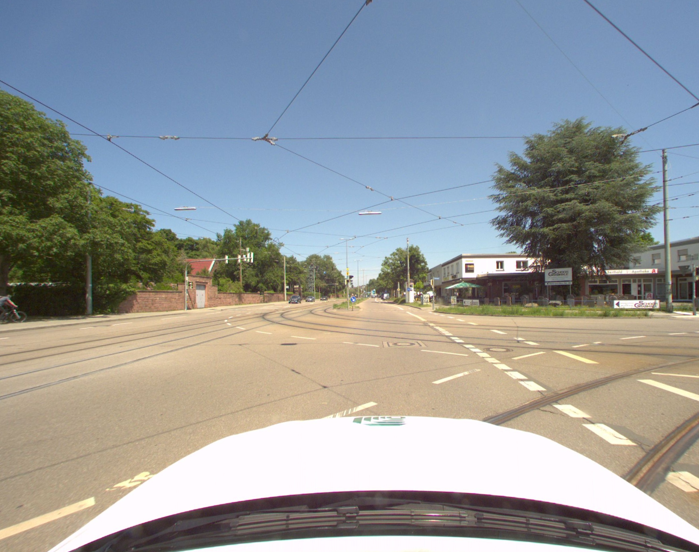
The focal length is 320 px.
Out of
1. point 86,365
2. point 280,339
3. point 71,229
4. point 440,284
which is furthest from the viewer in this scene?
point 440,284

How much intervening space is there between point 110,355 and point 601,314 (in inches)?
1020

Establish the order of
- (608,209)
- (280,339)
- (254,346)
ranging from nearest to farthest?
(254,346) < (280,339) < (608,209)

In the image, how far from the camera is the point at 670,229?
21.5 metres

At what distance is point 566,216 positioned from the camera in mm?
27724

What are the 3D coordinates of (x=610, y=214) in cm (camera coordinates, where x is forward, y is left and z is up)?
(2544, -2172, 505)

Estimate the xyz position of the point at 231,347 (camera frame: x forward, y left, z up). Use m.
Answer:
(9.49, 3.32, -2.04)

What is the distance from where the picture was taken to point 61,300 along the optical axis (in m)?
26.5

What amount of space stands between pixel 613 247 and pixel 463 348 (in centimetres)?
2767

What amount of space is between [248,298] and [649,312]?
5073 centimetres

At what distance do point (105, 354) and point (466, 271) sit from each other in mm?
41958

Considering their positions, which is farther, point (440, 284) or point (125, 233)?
point (440, 284)

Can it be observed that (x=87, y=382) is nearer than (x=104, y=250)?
Yes

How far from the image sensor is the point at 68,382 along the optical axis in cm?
586

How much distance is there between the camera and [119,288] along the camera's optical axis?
1082 inches

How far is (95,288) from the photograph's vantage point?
27.2m

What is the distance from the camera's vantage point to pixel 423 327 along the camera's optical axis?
557 inches

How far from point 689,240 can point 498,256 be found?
19407mm

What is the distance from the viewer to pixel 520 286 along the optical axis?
4005 centimetres

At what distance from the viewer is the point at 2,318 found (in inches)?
767

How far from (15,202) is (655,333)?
34662 millimetres

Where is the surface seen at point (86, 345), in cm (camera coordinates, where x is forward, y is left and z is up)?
(1076, 817, -219)

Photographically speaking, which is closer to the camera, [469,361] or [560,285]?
[469,361]
